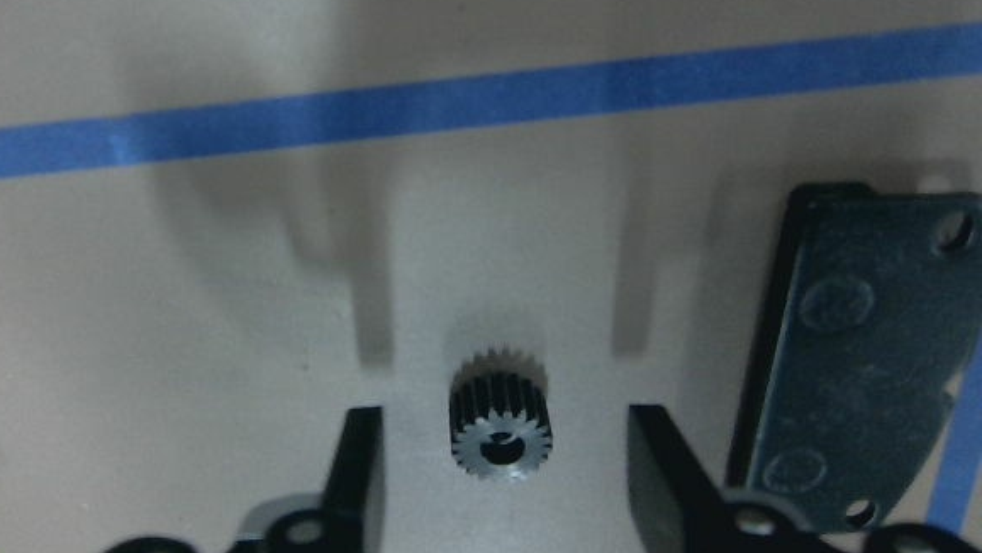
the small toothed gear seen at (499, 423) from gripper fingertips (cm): 0.5
